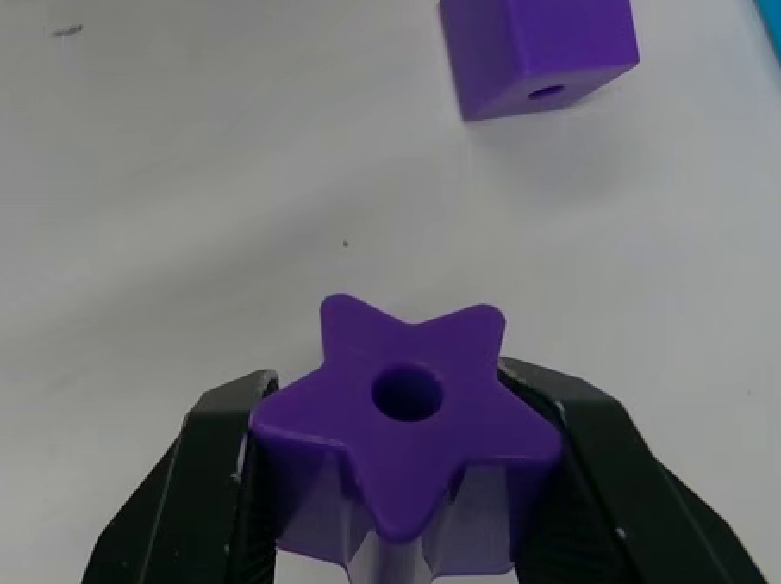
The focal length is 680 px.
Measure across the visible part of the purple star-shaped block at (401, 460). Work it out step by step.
Actual span ≈ 3.8 cm
Edge pixels: (335, 564), (498, 310)
Span in pixels = √((498 - 335)² + (564 - 310)²) = 302 px
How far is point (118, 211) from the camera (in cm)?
14.4
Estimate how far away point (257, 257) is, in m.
0.149
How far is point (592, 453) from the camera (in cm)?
6.8
